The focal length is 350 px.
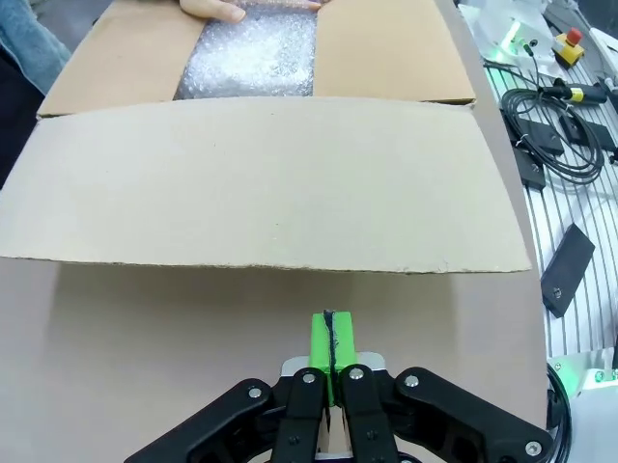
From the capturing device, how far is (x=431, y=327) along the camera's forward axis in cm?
25.8

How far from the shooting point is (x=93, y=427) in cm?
21.9

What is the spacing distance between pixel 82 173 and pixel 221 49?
18.4cm

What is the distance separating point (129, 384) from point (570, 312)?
0.550 meters

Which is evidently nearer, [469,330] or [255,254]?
[255,254]

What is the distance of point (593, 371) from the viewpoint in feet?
1.114

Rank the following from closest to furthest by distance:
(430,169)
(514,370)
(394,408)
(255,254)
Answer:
(394,408) → (255,254) → (430,169) → (514,370)

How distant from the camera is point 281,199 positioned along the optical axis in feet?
0.556

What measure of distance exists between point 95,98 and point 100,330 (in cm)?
19.2

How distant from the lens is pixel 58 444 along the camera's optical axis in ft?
0.685

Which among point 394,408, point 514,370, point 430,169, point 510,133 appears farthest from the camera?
point 510,133

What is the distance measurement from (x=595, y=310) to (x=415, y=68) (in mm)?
464

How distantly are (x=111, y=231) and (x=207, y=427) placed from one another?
0.385 feet

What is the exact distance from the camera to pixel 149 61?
10.19 inches

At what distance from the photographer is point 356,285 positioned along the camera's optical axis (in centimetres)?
27.2

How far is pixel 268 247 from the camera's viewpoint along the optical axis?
0.154m

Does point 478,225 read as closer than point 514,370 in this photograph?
Yes

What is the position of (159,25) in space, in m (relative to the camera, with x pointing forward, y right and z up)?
(0.285, -0.148, 0.211)

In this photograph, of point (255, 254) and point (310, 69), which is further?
point (310, 69)

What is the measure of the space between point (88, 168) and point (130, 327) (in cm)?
13.8

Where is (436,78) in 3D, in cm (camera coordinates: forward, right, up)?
(23.1, 9.7, 11.8)

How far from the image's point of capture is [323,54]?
0.792ft

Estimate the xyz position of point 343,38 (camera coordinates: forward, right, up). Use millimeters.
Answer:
(250, 29, 159)
